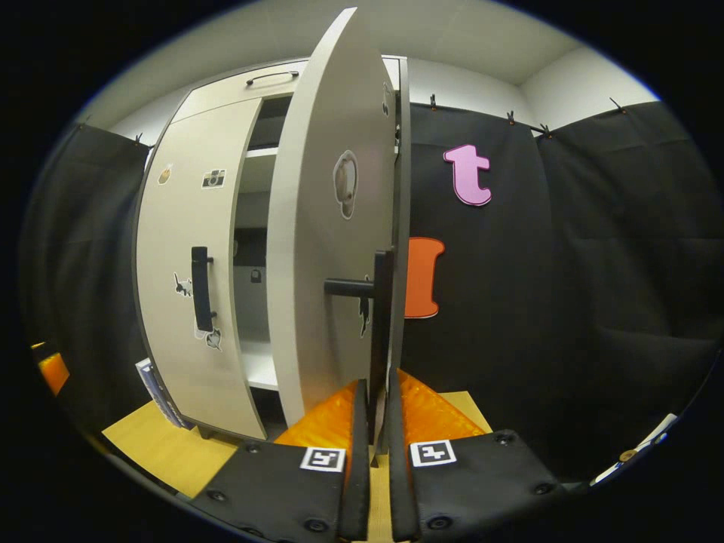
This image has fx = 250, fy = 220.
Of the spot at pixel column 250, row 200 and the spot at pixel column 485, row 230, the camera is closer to the spot at pixel column 250, row 200.
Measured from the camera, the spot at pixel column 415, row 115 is 333 mm away.
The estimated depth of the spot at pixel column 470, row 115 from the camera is 332 mm.
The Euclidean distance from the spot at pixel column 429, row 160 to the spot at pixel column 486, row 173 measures 104 mm.
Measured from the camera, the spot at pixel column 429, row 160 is 342 mm away.
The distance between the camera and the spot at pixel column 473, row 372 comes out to 370 mm.
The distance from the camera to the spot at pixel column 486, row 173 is 341 mm.
